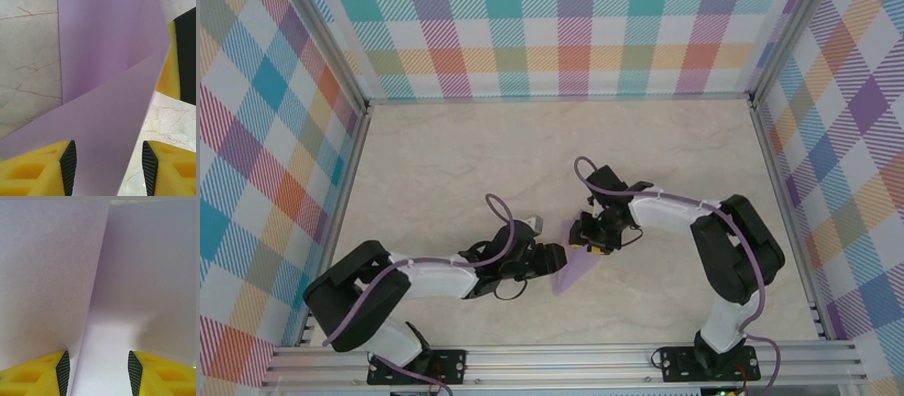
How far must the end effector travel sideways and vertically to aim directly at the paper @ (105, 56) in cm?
left by 0.2, up by 2.4
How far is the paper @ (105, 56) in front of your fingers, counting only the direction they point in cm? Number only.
6.4
